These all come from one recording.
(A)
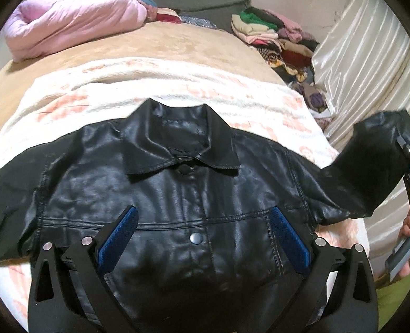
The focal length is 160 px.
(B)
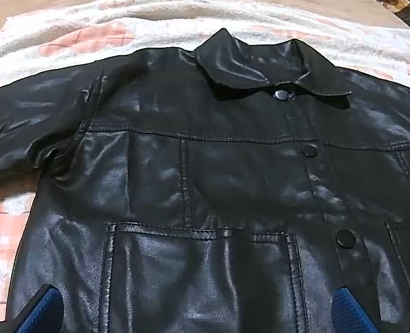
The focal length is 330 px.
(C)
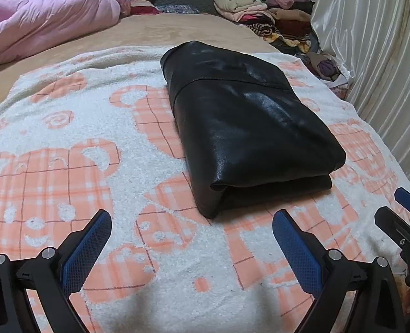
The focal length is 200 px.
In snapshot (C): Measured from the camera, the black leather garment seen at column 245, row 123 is 0.199 m away.
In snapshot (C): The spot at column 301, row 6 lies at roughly 1.206 m from the camera.
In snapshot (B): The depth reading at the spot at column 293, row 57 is 0.447 m.
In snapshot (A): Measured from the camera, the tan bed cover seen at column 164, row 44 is 0.550 m away.
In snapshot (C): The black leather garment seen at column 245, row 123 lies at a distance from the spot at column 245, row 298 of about 0.175 m.
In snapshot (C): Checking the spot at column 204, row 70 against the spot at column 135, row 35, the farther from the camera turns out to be the spot at column 135, row 35.
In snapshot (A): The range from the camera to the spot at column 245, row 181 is 0.255 m.
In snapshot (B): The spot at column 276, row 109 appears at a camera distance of 0.360 m.
